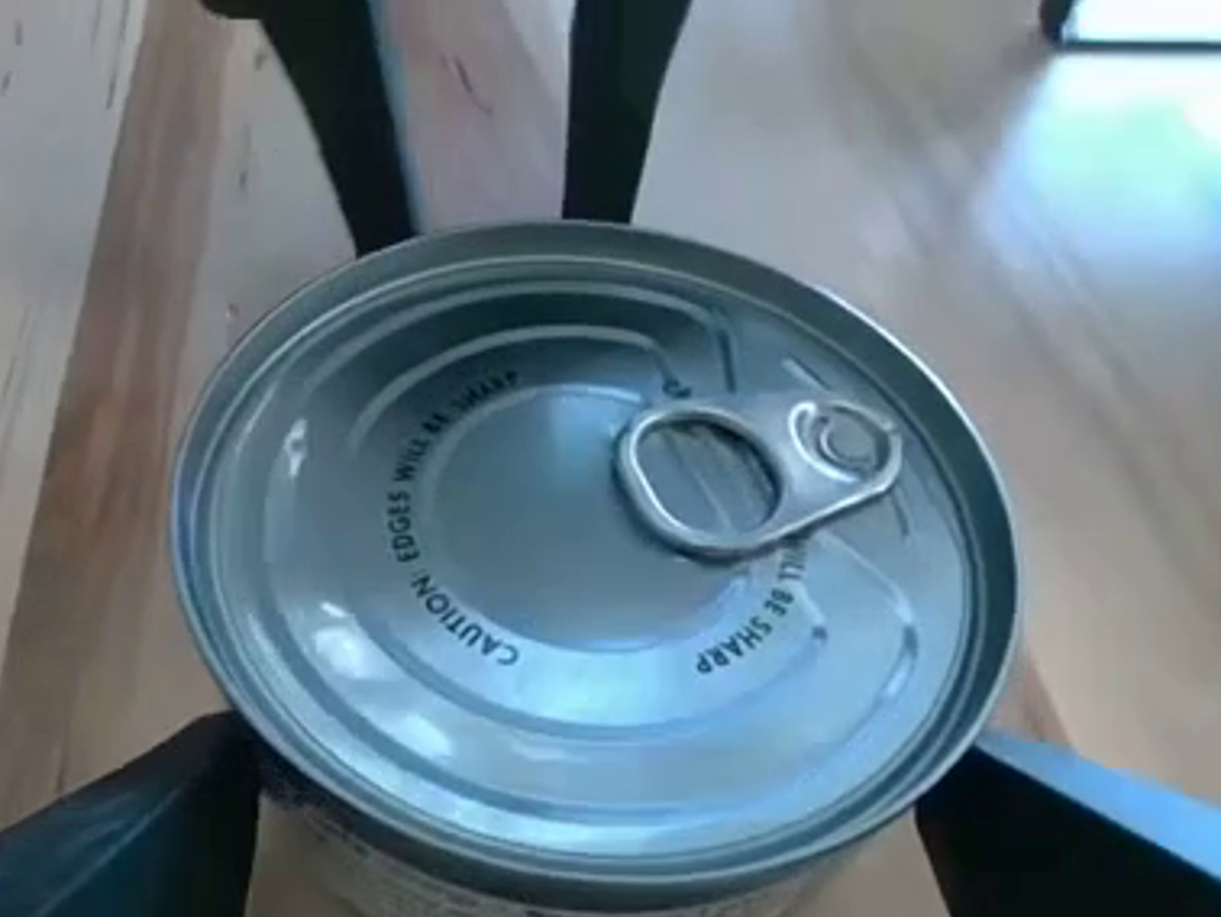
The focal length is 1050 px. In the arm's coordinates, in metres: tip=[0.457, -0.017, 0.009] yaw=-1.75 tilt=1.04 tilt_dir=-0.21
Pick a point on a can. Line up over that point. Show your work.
Can: at (602, 576)
Going straight down, the gripper lands at: (607, 757)
Error right in the picture ≈ -0.003 m
Error up in the picture ≈ 0.008 m
Picture right, in the arm's axes = (cos(yaw), sin(yaw)) = (cos(-1.75), sin(-1.75)) = (-0.178, -0.984)
Picture up, in the arm's axes = (-sin(yaw), cos(yaw)) = (0.984, -0.178)
Move = error right * picture right + error up * picture up = -0.003 * (-0.178, -0.984) + 0.008 * (0.984, -0.178) = (0.008, 0.002) m
Goal = tip + move = (0.457, -0.017) + (0.008, 0.002) = (0.465, -0.015) m
Distance to move = sqrt(0.008^2 + 0.002^2) = 0.008 m
Lined up already (within 0.02 m)? 0.008 < 0.02, so yes
